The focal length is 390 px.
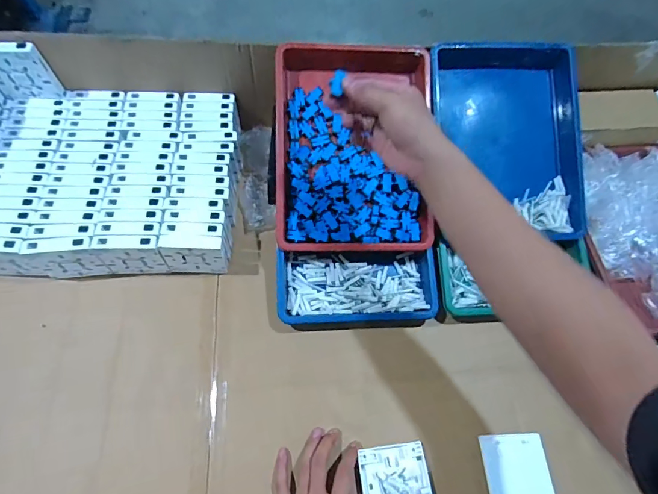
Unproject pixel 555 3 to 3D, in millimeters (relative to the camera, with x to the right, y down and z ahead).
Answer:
(1110, -1194, 1944)

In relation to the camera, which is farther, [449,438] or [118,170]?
[118,170]

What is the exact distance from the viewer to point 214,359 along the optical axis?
1.862ft

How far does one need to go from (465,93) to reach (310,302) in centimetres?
41.2

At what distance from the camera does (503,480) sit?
513 mm

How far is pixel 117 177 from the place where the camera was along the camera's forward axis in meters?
0.594

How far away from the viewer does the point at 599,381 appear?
34.1 centimetres

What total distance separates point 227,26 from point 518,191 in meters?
1.960

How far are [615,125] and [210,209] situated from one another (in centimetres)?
75.3

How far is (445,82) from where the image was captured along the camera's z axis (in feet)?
2.065

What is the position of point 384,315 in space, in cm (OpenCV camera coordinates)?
(8.3, 10.4, 59.2)

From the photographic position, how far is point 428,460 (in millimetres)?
520

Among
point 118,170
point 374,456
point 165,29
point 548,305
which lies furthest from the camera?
point 165,29

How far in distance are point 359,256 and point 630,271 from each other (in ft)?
1.470

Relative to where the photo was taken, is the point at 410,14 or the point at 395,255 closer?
the point at 395,255

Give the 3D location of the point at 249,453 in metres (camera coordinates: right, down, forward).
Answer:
(-0.106, 0.274, 0.520)

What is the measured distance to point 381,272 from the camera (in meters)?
0.620

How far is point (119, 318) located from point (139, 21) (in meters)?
2.004

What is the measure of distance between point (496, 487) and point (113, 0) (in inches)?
98.12

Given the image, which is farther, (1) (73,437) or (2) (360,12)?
(2) (360,12)

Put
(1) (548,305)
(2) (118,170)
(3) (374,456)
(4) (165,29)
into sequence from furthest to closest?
(4) (165,29), (2) (118,170), (3) (374,456), (1) (548,305)

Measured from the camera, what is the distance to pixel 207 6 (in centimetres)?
203.6

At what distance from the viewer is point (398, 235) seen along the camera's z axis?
60.5 centimetres
